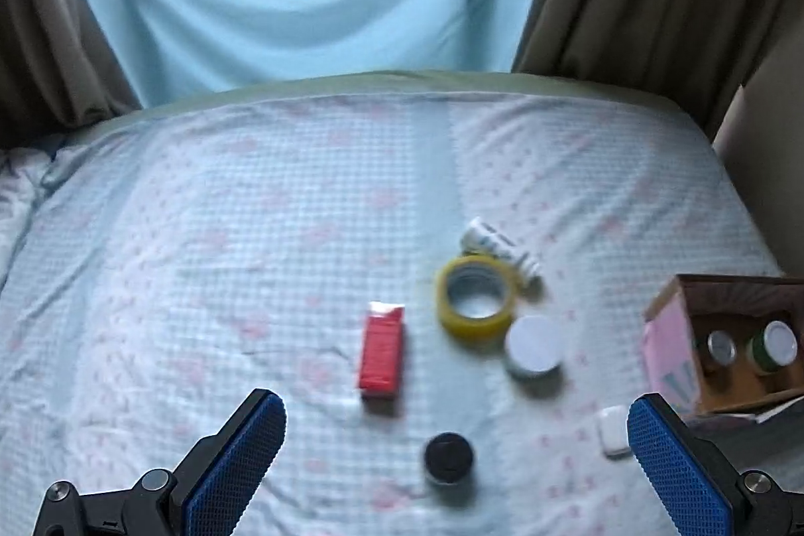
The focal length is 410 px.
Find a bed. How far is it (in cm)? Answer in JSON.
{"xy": [193, 271], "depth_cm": 50.7}
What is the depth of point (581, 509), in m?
0.398
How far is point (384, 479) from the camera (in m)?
0.404
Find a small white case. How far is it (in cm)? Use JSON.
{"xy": [614, 432], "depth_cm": 43.9}
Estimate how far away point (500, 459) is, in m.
0.428
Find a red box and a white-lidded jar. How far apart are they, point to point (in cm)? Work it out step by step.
Red box: pixel (382, 361), depth ≈ 43.9 cm
White-lidded jar: pixel (533, 345), depth ≈ 46.5 cm
Gap across the image ≈ 17.0 cm
Depth gap = 46.5 - 43.9 = 2.6 cm
Total distance = √(gap across the image² + depth gap²) = √(17.0² + 2.6²) = 17.2 cm
